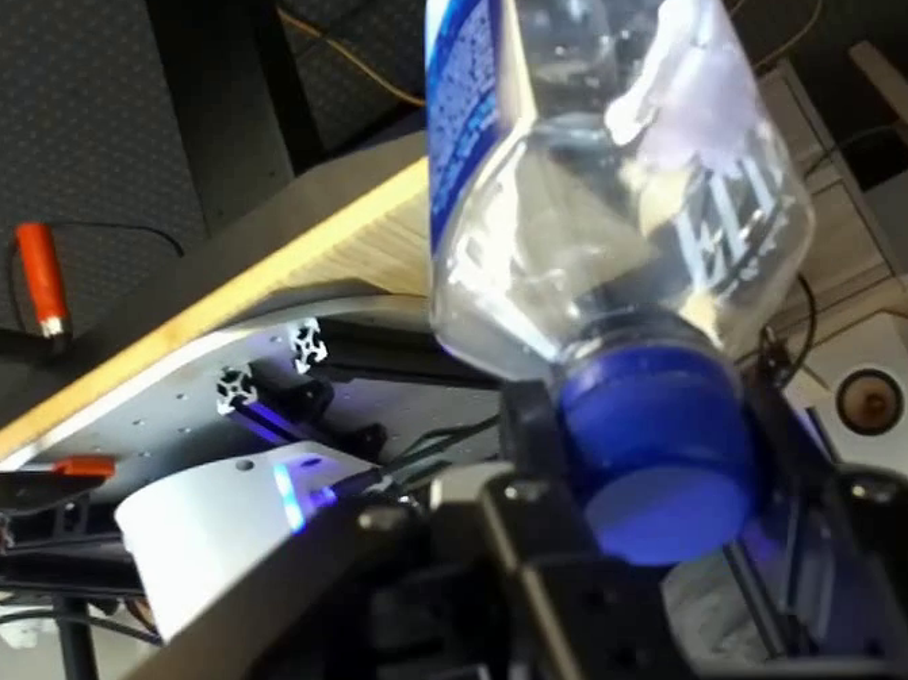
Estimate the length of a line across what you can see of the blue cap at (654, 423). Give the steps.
Real span: about 3.5 cm
Edges: (640, 346), (679, 561)
Span in pixels = sqrt((679 - 640)^2 + (561 - 346)^2) = 219 px
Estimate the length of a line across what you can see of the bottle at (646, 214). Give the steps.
Real span: about 7.1 cm
Edges: (431, 219), (811, 211)
Span in pixels = sqrt((811 - 431)^2 + (219 - 211)^2) = 380 px
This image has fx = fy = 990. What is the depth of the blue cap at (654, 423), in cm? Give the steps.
Distance = focal length * real span / span in pixels = 990 * 3.5 / 219 = 15.8 cm
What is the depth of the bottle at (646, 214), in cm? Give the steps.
Distance = focal length * real span / span in pixels = 990 * 7.1 / 380 = 18.5 cm
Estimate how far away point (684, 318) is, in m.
0.174
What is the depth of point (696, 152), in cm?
17.9
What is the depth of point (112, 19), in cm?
128.2
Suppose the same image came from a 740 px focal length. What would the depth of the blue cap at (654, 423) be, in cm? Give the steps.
Distance = focal length * real span / span in pixels = 740 * 3.5 / 219 = 11.8 cm
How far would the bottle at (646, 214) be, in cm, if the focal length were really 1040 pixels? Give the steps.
Distance = focal length * real span / span in pixels = 1040 * 7.1 / 380 = 19.4 cm
